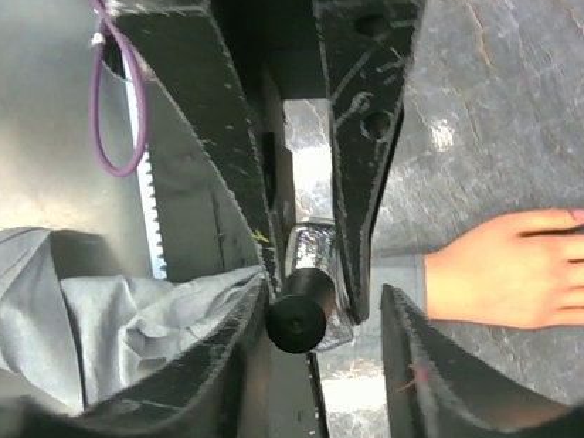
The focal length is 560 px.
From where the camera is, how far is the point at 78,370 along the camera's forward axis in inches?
16.87

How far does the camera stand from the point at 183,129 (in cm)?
50.7

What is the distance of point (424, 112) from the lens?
45.3cm

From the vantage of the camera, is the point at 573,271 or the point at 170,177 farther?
the point at 170,177

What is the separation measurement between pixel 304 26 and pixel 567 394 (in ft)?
1.255

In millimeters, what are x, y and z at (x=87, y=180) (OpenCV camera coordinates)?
(-190, -36, 532)

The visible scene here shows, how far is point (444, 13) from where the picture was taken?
1.492 ft

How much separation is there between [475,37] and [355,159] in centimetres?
35.2

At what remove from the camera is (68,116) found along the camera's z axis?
54.3cm

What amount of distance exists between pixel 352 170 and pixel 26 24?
529 millimetres

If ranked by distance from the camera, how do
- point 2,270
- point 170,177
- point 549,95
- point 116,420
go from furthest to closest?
point 170,177
point 2,270
point 549,95
point 116,420

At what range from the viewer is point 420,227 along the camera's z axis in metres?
0.446

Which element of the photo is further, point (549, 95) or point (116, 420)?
point (549, 95)

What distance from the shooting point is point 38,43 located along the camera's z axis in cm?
55.9

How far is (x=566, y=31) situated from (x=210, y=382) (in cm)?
44.7

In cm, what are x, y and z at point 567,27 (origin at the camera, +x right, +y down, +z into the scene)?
(22.1, -15.3, 42.6)

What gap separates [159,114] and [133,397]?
1.509 feet

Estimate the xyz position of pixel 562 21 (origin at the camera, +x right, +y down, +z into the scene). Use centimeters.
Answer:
(21.7, -15.8, 42.8)

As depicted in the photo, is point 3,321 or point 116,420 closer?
point 116,420

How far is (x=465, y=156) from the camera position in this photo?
0.441 m

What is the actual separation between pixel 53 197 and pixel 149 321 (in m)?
0.188

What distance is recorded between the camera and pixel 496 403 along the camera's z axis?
73mm

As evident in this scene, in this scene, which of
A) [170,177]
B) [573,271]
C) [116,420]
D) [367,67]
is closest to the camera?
[116,420]
